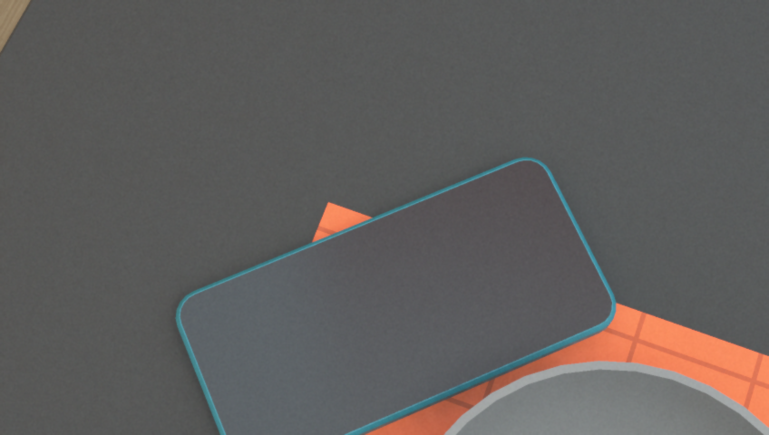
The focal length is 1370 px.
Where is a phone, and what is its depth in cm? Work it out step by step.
Location: (398, 309)
Opposite edges: (204, 393), (584, 237)
Span in the image = √((584 - 204)² + (393 - 237)²) = 411 px
True span ≈ 15.9 cm
Distance = focal length · true span / span in the image = 1370 · 15.9 / 411 = 53.0 cm
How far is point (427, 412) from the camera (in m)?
0.523
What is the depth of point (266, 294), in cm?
53.0
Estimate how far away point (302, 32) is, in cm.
57.8
